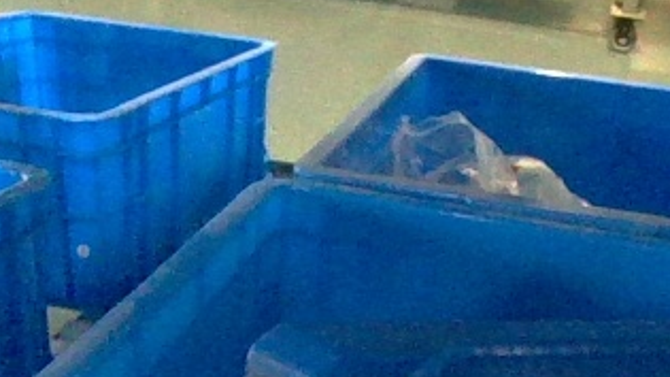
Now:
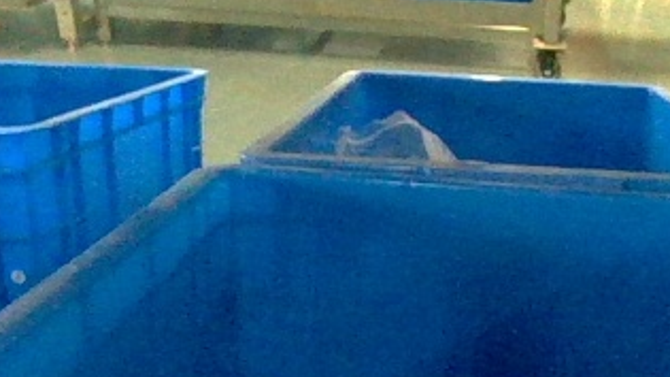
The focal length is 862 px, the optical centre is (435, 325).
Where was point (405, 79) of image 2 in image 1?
[469, 67]
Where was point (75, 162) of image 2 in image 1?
[142, 144]
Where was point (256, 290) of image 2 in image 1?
[299, 298]
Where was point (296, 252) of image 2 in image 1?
[339, 267]
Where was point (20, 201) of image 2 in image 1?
[89, 183]
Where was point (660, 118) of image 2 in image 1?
out of view
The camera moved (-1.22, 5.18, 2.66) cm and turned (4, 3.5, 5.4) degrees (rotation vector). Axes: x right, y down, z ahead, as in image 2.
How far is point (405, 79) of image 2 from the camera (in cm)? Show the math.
Same point in image 1: (469, 67)
Lens distortion: small
Without the rotation = (469, 67) rotated by (-4, -3.5, -5.4) degrees = (395, 132)
Parallax in y = 132 - 79 = 53 px
Pixels from centre = 132 - 325 = -193 px
Depth = (focal length · move down - pixels from centre · move ahead) / parallax = (862 · 5.18 - (-193) · 2.66) / 53 = (4465.16 - (-513.38)) / 53 = 4978.54 / 53 = 93.9 cm
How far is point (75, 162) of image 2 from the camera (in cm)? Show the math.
Same point in image 1: (142, 144)
Lens distortion: small
Without the rotation = (142, 144) rotated by (-4, -3.5, -5.4) degrees = (72, 234)
Parallax in y = 234 - 162 = 72 px
Pixels from centre = 234 - 325 = -91 px
Depth = (focal length · move down - pixels from centre · move ahead) / parallax = (862 · 5.18 - (-91) · 2.66) / 72 = (4465.16 - (-242.06)) / 72 = 4707.22 / 72 = 65.4 cm
